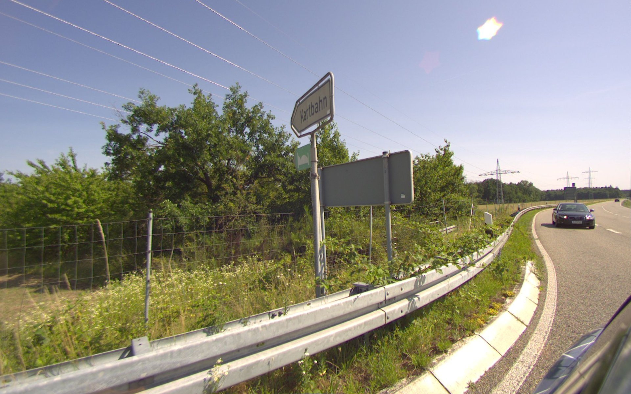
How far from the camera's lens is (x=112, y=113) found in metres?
13.1

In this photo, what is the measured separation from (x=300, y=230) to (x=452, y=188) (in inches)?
640

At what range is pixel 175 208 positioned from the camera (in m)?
12.4

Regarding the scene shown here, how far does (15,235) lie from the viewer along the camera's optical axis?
15.6 meters

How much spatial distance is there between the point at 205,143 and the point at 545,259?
10.7 metres

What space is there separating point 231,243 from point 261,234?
4.67 feet

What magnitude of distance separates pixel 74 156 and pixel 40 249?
4632 millimetres

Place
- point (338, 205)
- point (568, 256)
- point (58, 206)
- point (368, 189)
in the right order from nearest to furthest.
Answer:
1. point (368, 189)
2. point (338, 205)
3. point (568, 256)
4. point (58, 206)

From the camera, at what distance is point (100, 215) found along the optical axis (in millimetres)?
19877

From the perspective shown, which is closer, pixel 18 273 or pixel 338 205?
pixel 338 205

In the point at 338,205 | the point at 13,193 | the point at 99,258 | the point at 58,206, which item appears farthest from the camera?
the point at 13,193

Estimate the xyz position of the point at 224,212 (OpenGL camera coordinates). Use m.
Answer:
(-2.90, -0.62, -10.96)

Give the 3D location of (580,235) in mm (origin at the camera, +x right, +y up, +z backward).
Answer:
(11623, -1741, -14066)

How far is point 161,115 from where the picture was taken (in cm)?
1278

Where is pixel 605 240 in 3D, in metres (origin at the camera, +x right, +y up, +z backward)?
(10.88, -1.70, -12.06)

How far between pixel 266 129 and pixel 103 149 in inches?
254

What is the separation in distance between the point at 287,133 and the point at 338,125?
7.98 ft

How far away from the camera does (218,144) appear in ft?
42.5

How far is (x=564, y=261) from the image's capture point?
775 centimetres

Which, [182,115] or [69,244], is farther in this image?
[69,244]

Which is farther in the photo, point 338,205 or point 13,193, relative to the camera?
point 13,193

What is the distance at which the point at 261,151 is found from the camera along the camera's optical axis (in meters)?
13.2

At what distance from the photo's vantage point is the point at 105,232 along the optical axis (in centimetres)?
1421
